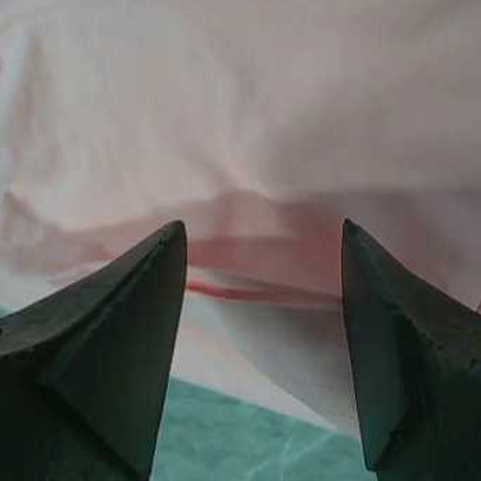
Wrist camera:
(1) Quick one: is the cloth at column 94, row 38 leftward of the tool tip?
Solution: Yes.
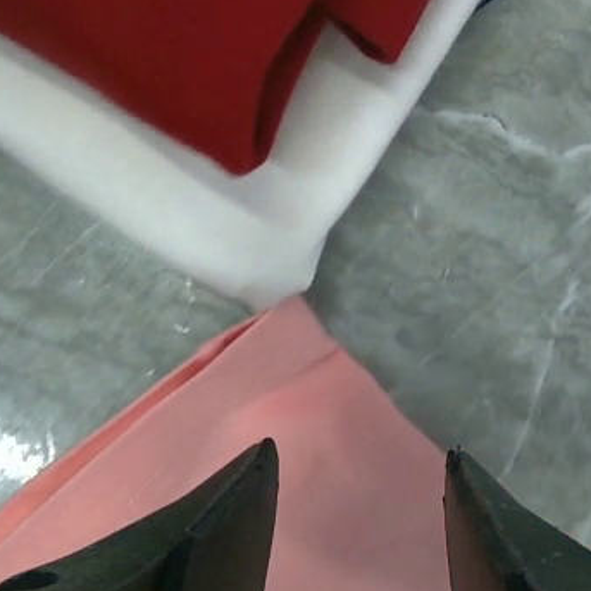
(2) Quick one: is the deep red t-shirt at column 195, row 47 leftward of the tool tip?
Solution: Yes.
